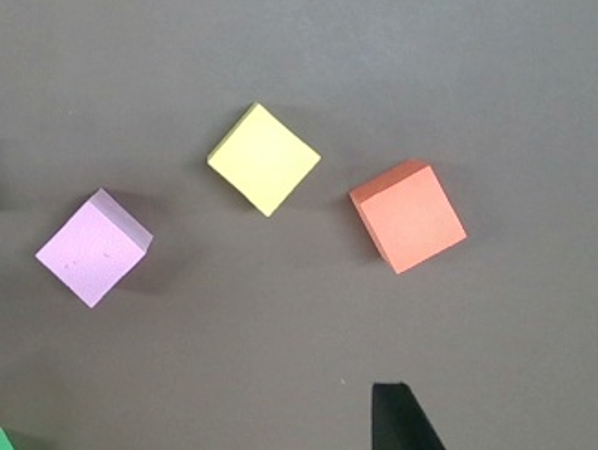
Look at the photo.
Q: How far ahead of your fingertips is the pink block seen at (101, 245), counting only the way the gripper faces?
A. 22 cm
B. 61 cm
C. 37 cm
A: C
Q: How far ahead of your fingertips is the small red matte foam cube seen at (402, 204), counting only the way the gripper faces?
A. 37 cm
B. 21 cm
A: A
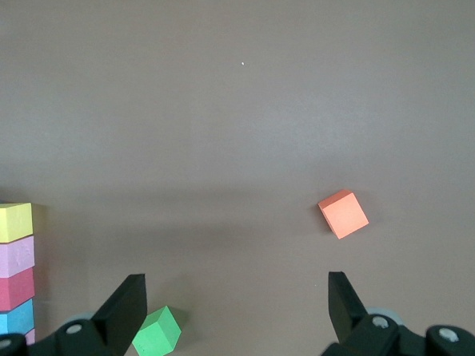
Q: How far ahead of your fingertips is the orange cube, counting only the way the gripper faces?
A. 145 cm
B. 58 cm
C. 92 cm
D. 37 cm
A: D
